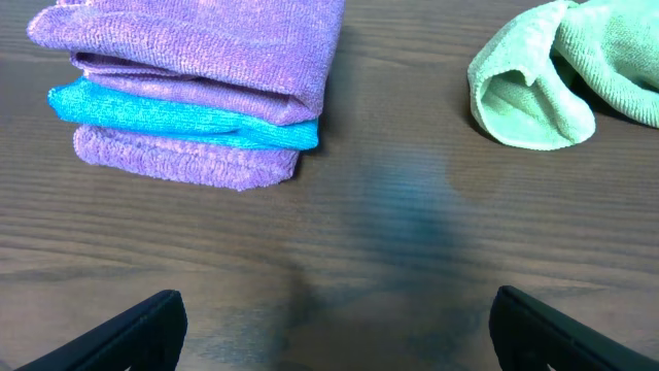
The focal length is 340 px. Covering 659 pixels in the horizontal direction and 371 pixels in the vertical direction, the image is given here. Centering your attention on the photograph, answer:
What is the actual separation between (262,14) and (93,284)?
182 millimetres

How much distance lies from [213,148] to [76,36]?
8.7 cm

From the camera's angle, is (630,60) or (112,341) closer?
(112,341)

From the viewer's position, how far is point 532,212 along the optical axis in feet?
0.68

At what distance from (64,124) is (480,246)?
312 mm

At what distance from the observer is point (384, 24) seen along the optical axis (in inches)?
12.36

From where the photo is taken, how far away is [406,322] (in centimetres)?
17.6

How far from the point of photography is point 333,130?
246 millimetres

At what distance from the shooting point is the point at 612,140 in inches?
9.24

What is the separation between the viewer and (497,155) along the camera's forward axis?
0.23 meters

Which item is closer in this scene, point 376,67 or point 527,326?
point 527,326

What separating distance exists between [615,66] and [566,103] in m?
0.06

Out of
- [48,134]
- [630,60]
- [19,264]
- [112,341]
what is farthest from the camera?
[48,134]

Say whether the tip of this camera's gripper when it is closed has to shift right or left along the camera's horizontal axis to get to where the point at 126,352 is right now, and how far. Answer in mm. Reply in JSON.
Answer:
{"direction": "left", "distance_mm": 46}

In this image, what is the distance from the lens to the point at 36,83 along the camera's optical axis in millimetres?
281

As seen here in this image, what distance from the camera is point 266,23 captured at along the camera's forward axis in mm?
182

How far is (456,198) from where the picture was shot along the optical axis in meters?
0.21

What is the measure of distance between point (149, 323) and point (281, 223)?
12.7 cm

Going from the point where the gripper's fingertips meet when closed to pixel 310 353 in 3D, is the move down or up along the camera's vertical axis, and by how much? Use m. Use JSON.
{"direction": "down", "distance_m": 0.052}

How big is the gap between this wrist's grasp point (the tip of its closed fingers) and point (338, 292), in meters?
0.09

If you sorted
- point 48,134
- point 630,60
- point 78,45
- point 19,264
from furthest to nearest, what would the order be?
point 48,134
point 630,60
point 19,264
point 78,45

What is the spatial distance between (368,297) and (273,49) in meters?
0.14

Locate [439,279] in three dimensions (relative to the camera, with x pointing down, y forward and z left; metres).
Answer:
(0.052, 0.187, -0.060)

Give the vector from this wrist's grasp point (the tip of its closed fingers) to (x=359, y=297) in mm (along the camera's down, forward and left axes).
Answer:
(27, 89, -16)

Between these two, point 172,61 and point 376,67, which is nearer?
point 172,61

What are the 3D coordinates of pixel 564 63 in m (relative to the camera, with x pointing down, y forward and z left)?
(-0.093, 0.251, -0.176)

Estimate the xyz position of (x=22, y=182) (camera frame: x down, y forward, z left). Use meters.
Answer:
(-0.002, 0.228, 0.214)
